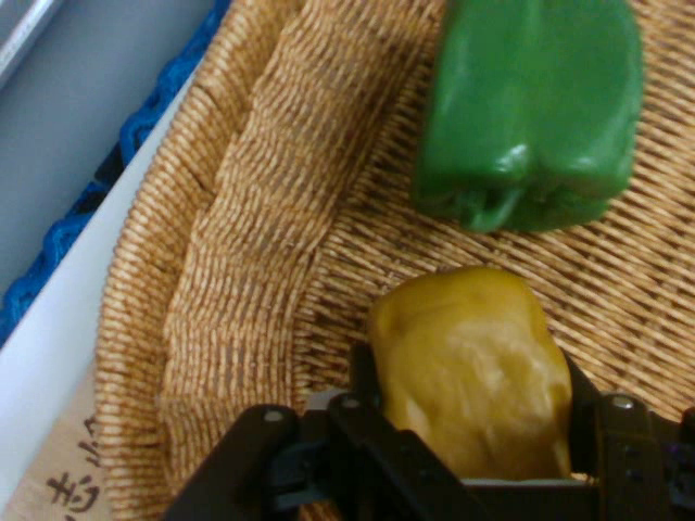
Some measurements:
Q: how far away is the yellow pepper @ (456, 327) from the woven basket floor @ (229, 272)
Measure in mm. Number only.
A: 95
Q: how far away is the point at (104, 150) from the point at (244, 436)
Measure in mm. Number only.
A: 461
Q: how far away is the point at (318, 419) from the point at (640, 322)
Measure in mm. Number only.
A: 153
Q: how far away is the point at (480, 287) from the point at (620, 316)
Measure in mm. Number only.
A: 100
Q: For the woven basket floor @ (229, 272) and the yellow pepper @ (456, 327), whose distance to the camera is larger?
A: woven basket floor
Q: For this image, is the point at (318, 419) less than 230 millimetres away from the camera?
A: Yep.
